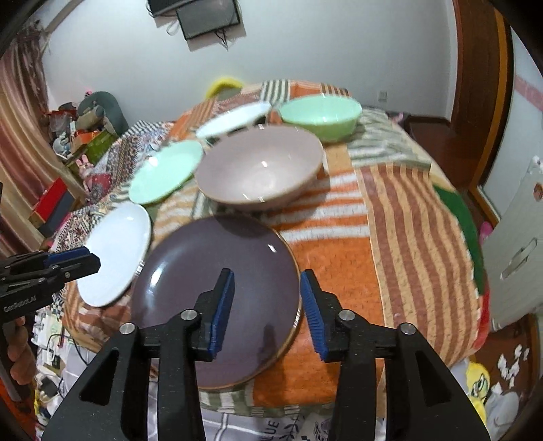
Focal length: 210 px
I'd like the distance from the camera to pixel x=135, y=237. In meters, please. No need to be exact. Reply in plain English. Roughly 0.28 metres.
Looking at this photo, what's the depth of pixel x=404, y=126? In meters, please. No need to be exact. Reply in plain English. Its depth is about 1.13 metres.
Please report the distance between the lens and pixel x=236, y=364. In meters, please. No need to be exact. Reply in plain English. Approximately 0.15 metres.
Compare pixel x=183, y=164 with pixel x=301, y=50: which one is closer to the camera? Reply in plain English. Going with pixel x=183, y=164.
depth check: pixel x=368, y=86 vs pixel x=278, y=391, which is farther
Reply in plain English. The farther one is pixel x=368, y=86.
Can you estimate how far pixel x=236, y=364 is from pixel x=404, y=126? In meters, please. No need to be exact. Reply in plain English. roughly 1.63 metres
